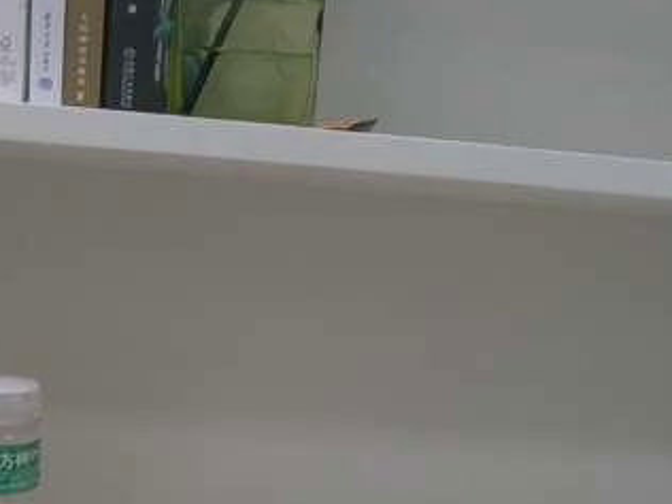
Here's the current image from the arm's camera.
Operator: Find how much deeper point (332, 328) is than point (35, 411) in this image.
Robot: 0.234 m
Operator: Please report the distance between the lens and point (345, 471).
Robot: 0.671 m
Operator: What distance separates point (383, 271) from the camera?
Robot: 0.668 m
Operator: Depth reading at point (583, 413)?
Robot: 0.694 m
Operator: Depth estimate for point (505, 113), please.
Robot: 0.674 m
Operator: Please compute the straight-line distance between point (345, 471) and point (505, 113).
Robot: 0.306 m
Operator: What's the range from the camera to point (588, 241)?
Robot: 0.687 m
